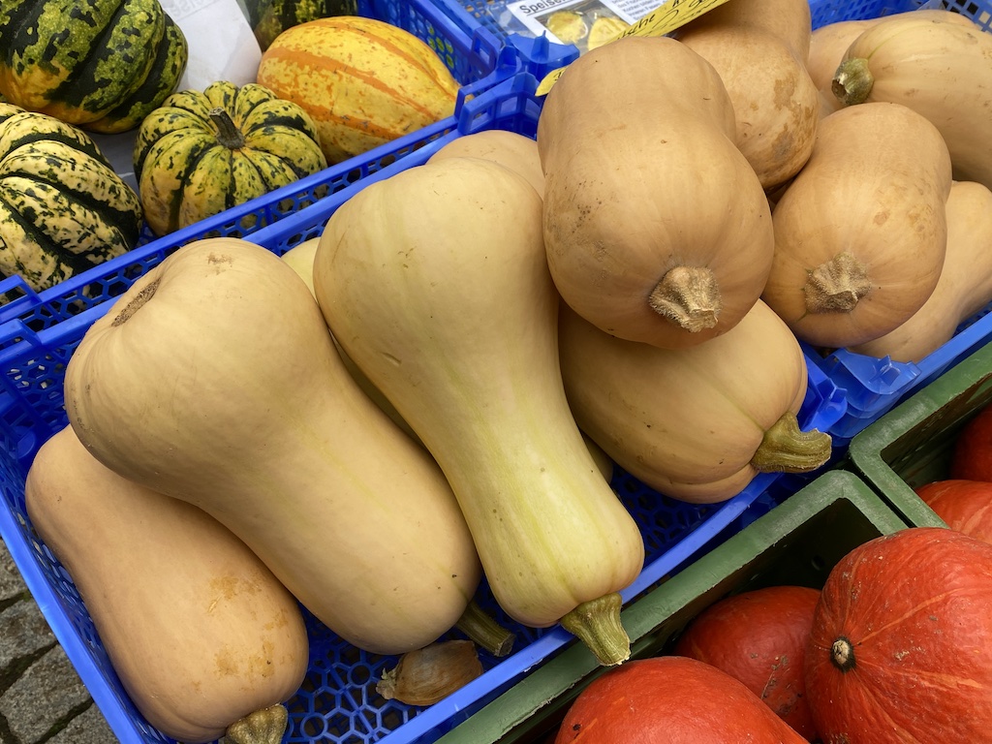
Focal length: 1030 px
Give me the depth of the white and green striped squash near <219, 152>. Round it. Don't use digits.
Sixty-seven centimetres.
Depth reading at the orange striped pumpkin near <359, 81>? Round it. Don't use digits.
Seventy-three centimetres.
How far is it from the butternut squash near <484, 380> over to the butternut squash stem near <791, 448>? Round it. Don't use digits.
Sixteen centimetres.
